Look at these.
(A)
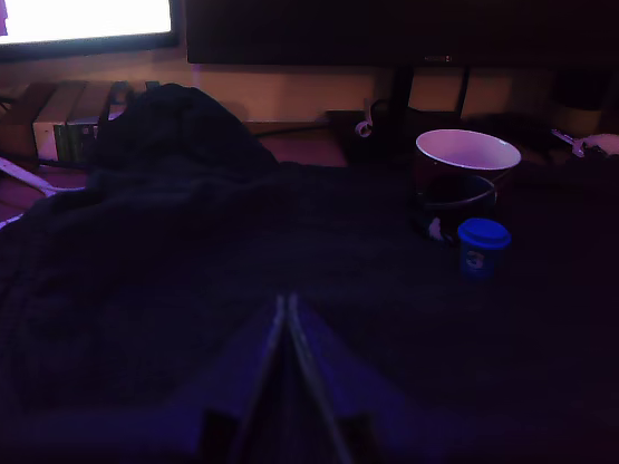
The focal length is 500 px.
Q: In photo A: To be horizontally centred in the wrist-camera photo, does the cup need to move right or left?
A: Left
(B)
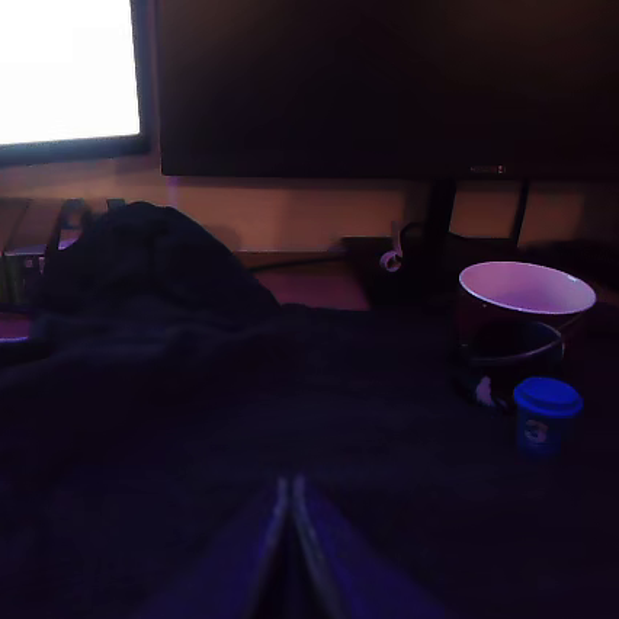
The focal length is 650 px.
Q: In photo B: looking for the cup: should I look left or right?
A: Right
